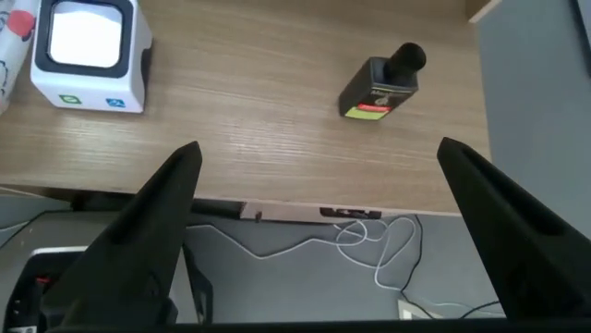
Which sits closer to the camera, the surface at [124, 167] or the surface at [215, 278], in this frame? The surface at [124, 167].
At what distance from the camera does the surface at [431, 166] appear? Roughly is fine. About 0.43 m.
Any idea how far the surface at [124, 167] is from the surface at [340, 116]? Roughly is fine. About 0.28 m.
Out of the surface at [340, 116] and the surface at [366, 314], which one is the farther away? The surface at [366, 314].
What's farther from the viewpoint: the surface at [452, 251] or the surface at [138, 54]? The surface at [452, 251].
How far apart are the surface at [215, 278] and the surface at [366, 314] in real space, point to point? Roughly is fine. About 0.56 m.
